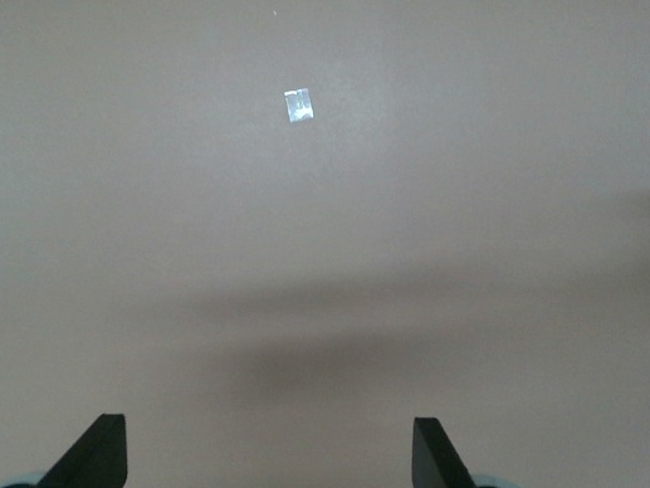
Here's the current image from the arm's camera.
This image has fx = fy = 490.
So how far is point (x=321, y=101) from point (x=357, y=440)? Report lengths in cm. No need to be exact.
About 36 centimetres

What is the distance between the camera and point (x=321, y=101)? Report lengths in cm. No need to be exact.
About 48 centimetres

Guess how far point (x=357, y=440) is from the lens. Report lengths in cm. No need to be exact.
About 53 centimetres

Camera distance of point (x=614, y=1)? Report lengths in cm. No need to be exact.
About 47 centimetres

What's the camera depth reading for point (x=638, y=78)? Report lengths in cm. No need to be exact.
About 48 centimetres

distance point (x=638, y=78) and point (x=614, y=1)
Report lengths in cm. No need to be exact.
About 8 centimetres

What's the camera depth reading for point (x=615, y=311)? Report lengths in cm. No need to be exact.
About 52 centimetres

